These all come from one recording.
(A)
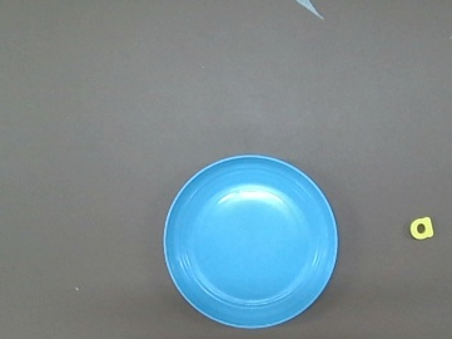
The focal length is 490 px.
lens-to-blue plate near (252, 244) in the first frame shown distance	22.4 inches
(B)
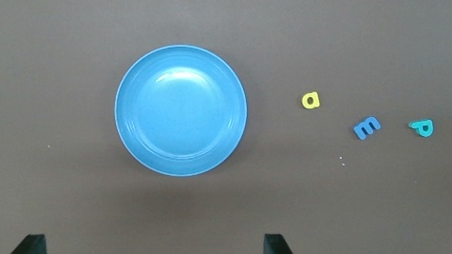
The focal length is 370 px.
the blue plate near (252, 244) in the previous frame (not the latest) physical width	7.9 inches
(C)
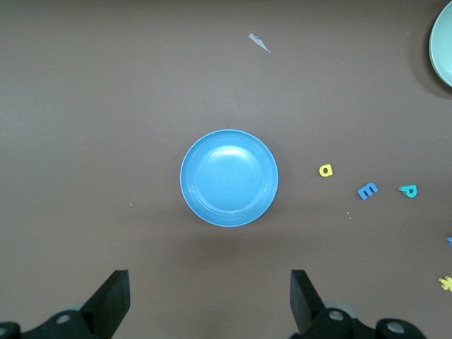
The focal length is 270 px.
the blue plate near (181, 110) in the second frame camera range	22.4 inches
